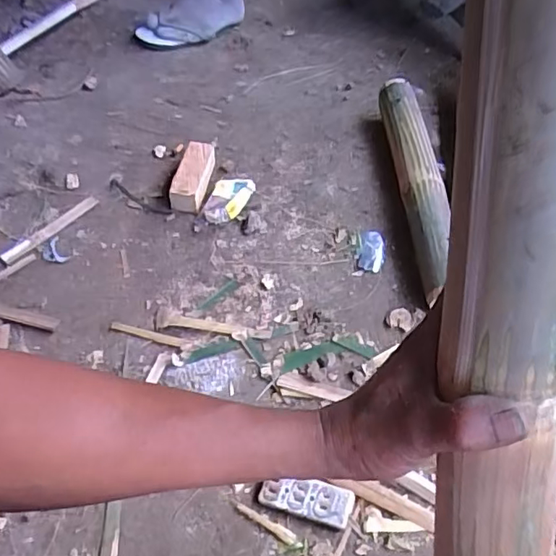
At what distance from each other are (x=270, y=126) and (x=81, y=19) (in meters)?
0.63

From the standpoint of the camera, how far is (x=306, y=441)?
300 mm

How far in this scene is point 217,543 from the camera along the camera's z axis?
607 mm

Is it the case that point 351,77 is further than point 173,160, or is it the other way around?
point 351,77

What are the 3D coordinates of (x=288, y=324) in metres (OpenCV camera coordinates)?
(0.016, 0.069, 0.806)

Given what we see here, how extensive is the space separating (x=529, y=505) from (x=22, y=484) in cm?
25.6

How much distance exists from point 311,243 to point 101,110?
524mm

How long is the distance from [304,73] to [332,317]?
0.75 m

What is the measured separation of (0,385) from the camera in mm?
290

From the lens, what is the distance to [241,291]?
843mm

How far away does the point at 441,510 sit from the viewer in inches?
11.99

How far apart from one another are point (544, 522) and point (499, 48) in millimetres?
231

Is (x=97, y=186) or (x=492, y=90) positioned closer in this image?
(x=492, y=90)

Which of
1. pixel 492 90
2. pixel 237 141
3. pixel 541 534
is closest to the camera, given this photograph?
pixel 492 90

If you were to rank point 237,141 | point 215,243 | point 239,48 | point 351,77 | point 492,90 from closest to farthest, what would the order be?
point 492,90 → point 215,243 → point 237,141 → point 351,77 → point 239,48

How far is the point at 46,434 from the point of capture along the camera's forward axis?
0.28 m

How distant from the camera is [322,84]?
1303mm

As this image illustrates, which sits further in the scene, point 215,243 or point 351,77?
point 351,77

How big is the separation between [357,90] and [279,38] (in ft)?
1.34

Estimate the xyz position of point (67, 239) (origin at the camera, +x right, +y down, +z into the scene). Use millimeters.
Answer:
(-341, -61, 944)

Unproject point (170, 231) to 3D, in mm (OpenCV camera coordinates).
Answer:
(-177, -77, 952)

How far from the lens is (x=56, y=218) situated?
0.98 m

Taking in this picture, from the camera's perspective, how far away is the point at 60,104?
116.6 centimetres
